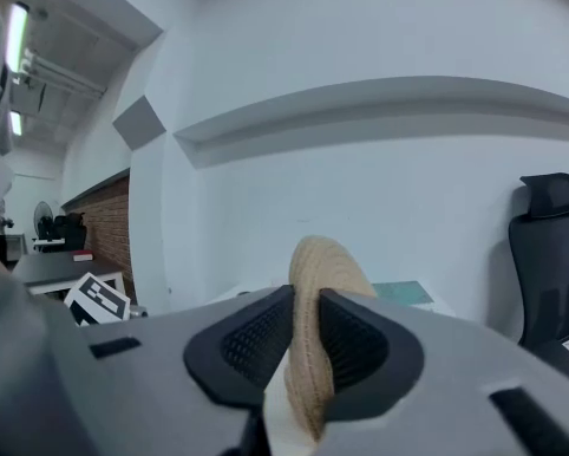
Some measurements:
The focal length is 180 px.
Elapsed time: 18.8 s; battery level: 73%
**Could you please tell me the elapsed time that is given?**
18.8 s

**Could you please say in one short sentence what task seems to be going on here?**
The gripper seems to be picking up or moving a ribbed, beige item held between its fingers.

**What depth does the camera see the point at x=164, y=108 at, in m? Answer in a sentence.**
The range from the camera to the point at x=164, y=108 is 0.672 m.

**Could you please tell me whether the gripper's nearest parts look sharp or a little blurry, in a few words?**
A little blurry

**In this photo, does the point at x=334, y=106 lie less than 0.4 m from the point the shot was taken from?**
no

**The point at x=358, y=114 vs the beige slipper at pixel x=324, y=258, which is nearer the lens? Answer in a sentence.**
Between the point at x=358, y=114 and the beige slipper at pixel x=324, y=258, the lens is nearest to the beige slipper at pixel x=324, y=258.

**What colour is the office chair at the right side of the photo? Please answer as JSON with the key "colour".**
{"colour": "black"}

